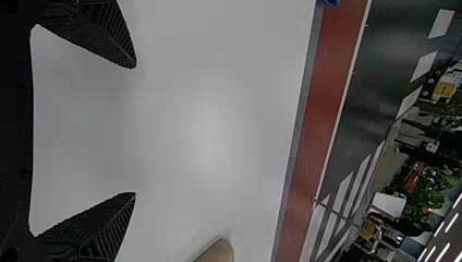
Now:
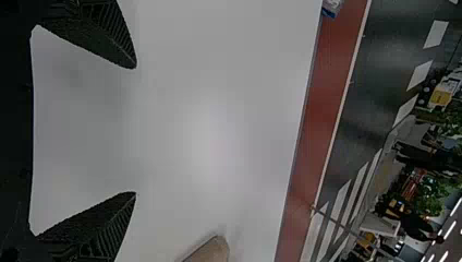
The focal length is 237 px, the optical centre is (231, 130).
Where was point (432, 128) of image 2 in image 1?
[435, 120]
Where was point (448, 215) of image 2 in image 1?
[450, 207]
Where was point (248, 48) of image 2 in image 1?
[241, 24]
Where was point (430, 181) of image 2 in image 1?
[433, 174]
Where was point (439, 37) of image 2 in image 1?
[445, 27]
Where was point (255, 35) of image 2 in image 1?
[247, 11]
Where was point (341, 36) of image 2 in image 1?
[343, 26]
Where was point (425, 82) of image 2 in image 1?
[429, 73]
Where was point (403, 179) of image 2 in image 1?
[406, 172]
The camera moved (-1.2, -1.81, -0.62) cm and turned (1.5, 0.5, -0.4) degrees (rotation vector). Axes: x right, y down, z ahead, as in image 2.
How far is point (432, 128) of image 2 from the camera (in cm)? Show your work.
Match in image 1: (435, 120)
Lens distortion: small
Without the rotation = (435, 120) rotated by (-1.5, -0.5, 0.4) degrees = (431, 128)
Shift in x = 431 - 432 = -1 px, too small to triangulate
Estimated depth ≈ 714.0 cm
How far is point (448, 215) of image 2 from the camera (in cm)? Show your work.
Match in image 1: (450, 207)
Lens distortion: small
Without the rotation = (450, 207) rotated by (-1.5, -0.5, 0.4) degrees = (448, 215)
Shift in x = 448 - 448 = 0 px, too small to triangulate
Estimated depth ≈ 766.3 cm
